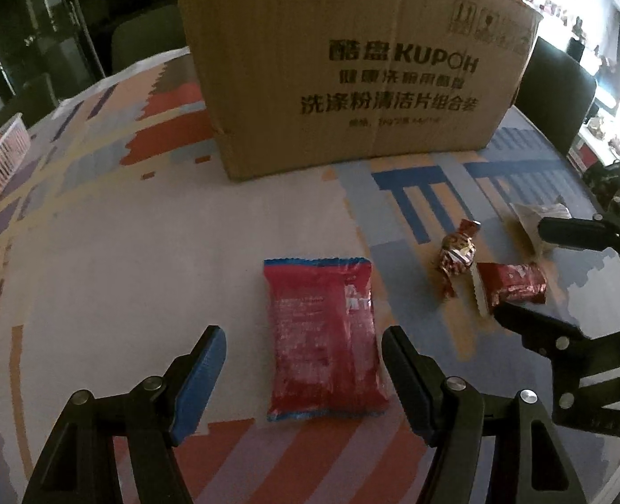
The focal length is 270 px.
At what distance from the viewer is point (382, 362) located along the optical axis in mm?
122

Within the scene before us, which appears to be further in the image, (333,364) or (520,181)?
(520,181)

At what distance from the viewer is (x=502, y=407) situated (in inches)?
2.37

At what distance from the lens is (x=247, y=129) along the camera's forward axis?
145 mm

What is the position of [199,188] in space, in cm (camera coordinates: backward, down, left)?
(-18.3, -4.6, 8.1)

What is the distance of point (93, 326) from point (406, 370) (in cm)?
18.2

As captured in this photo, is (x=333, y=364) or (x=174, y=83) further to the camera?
(x=174, y=83)

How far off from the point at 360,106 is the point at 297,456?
19.5cm

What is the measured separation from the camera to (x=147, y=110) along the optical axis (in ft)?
0.845

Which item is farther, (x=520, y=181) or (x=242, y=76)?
(x=520, y=181)

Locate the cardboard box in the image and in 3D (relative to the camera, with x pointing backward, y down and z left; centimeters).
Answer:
(351, 69), at (-12.4, -10.0, -2.3)

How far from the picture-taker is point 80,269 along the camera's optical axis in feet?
0.498

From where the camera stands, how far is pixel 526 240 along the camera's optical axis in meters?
0.162

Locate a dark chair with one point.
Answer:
[555, 91]

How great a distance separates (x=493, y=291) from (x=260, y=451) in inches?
5.93

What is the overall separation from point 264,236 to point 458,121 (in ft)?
0.558

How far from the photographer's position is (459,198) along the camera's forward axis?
0.179m

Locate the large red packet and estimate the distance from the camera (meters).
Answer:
(323, 339), 0.116 meters

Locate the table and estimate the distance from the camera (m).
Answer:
[108, 269], 0.152 m

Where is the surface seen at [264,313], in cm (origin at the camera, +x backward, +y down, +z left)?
(-13.9, 3.2, 2.4)

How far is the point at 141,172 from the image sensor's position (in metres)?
0.198
